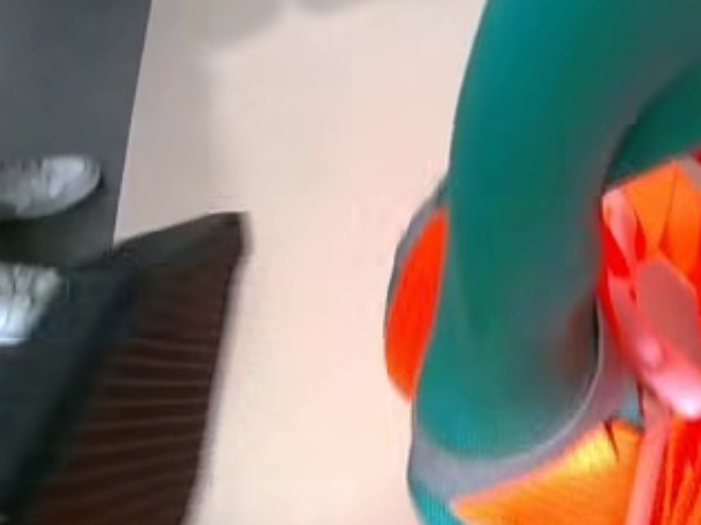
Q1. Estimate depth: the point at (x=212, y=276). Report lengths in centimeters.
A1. It's roughly 9 cm from the lens.

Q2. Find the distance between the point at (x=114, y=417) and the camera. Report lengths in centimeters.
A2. Around 7 cm.

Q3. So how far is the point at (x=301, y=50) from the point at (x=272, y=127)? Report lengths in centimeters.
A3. About 5 cm apart.

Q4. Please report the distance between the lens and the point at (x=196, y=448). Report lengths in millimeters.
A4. 91 mm, roughly.

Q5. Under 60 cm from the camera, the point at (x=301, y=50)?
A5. yes

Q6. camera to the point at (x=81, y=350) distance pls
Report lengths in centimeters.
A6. The depth is 7 cm.

